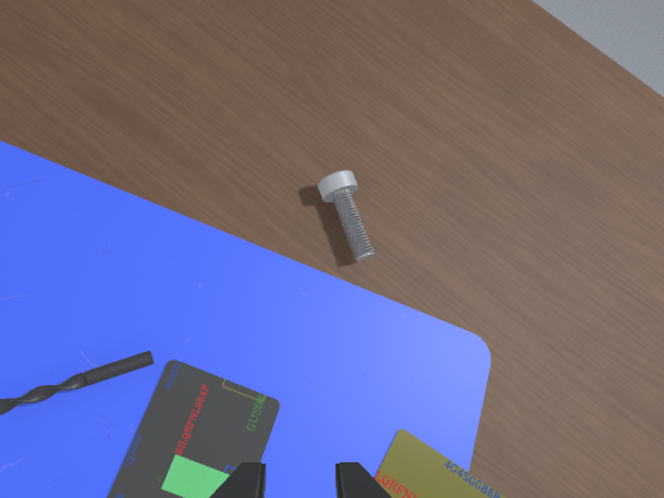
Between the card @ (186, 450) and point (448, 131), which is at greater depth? point (448, 131)
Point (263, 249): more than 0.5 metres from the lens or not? no
